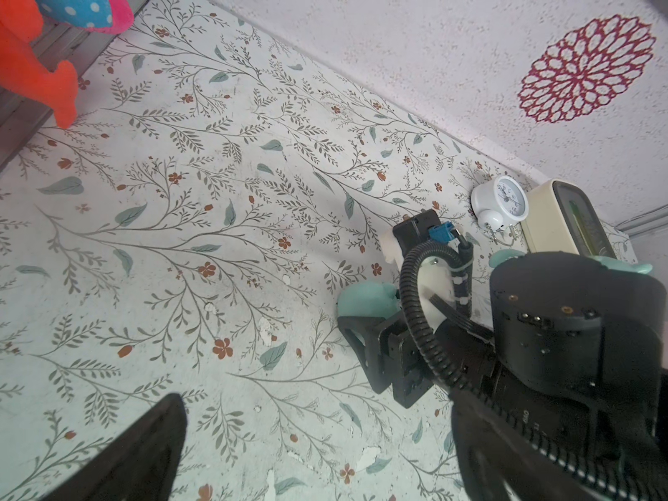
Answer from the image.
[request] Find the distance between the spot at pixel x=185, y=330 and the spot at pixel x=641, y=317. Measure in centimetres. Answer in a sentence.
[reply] The vector from the spot at pixel x=185, y=330 to the spot at pixel x=641, y=317 has a length of 30.6 centimetres.
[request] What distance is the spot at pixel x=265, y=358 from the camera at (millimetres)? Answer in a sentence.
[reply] The spot at pixel x=265, y=358 has a depth from the camera of 279 millimetres.
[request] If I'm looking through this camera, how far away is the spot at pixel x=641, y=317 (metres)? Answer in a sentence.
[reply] Measured from the camera, the spot at pixel x=641, y=317 is 0.123 metres away.
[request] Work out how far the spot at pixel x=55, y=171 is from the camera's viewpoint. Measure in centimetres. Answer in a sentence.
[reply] The distance from the camera to the spot at pixel x=55, y=171 is 26.2 centimetres.
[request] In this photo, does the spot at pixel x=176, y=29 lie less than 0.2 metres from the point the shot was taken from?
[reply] No.
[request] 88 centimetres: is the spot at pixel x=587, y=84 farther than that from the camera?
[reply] No.
